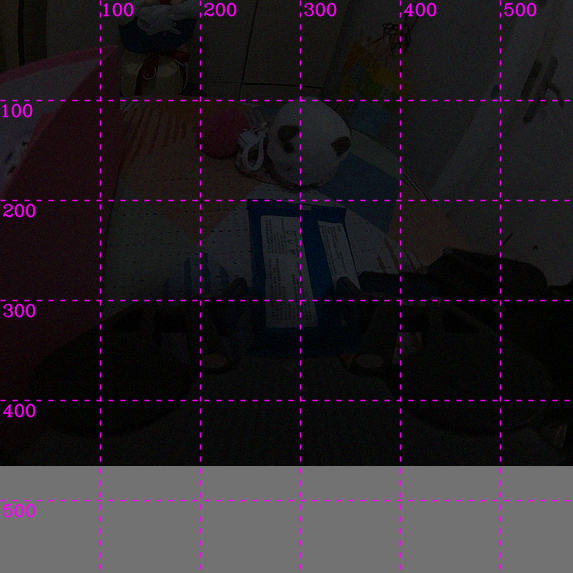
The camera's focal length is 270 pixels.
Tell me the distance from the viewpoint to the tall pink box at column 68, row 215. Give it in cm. 9.9 centimeters
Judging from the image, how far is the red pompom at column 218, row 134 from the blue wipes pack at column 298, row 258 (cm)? 14.8 centimeters
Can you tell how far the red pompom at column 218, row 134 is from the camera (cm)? 24.5 centimeters
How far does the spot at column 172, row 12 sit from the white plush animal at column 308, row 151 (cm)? 51.6 centimeters
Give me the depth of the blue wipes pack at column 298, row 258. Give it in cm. 17.5 centimeters
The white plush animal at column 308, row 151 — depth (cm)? 19.9 centimeters
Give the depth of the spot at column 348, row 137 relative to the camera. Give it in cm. 21.3 centimeters
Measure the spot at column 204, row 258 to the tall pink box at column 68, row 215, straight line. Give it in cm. 10.0 centimeters
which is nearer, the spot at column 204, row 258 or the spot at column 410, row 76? the spot at column 204, row 258
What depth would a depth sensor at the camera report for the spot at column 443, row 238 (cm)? 27.0 centimeters
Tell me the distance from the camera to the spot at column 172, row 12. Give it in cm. 40.2 centimeters
